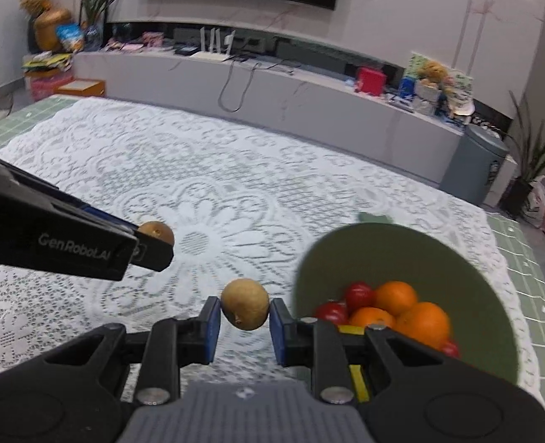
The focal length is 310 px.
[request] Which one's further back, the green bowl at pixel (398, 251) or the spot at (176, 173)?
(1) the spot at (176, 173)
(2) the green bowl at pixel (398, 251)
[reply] (1)
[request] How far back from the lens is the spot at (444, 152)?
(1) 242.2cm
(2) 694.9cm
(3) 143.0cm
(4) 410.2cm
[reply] (3)
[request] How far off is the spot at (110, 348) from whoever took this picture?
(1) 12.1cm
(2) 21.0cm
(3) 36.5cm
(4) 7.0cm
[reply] (4)
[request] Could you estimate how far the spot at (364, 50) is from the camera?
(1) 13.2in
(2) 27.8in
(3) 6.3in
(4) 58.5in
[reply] (4)
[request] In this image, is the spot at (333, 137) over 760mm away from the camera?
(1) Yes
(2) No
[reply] (1)
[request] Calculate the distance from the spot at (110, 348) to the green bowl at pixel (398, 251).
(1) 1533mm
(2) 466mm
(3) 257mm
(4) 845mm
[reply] (3)
